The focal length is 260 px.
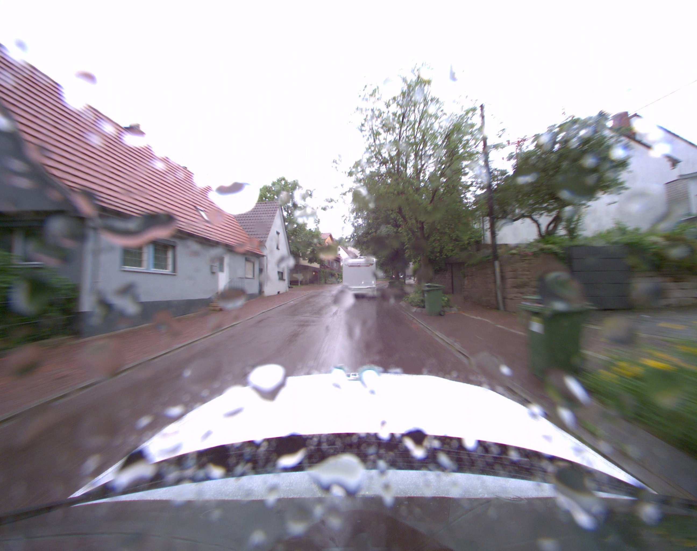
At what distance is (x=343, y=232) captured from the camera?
21520 millimetres

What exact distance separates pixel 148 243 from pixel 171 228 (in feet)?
2.80

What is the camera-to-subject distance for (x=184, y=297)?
9788 mm

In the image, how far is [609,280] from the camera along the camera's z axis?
9.11 metres

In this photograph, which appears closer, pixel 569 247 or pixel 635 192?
pixel 569 247

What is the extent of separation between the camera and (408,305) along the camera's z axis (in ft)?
38.0

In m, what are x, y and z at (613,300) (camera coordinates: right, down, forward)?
(8.99, 0.91, 9.01)

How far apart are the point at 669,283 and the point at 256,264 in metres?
18.8

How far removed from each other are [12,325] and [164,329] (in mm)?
2728

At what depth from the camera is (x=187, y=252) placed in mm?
10037

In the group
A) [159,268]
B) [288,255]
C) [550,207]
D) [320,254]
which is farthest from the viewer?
[320,254]

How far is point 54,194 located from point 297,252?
28.8m

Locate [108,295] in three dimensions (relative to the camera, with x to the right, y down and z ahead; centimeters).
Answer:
(-653, 57, 695)

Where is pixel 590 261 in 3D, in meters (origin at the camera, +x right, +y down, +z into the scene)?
(8.35, -0.43, 9.17)

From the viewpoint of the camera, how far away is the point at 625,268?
359 inches

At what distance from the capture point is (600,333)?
610 centimetres

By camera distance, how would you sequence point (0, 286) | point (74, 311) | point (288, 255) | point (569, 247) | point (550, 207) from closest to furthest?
point (0, 286) → point (74, 311) → point (569, 247) → point (550, 207) → point (288, 255)

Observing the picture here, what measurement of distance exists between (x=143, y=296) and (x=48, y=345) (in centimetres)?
255

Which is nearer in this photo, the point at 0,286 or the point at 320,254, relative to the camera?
the point at 0,286

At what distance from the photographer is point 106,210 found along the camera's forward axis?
21.9 ft

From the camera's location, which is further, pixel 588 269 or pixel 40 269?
pixel 588 269

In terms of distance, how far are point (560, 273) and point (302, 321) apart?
937cm

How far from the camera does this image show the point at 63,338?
19.5 ft
